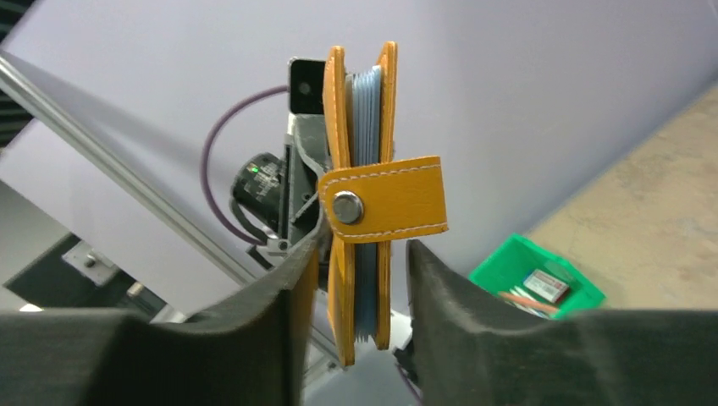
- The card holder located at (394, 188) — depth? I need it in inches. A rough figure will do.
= 4
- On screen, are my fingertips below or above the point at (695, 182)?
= below
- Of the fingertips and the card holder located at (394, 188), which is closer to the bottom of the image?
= the fingertips
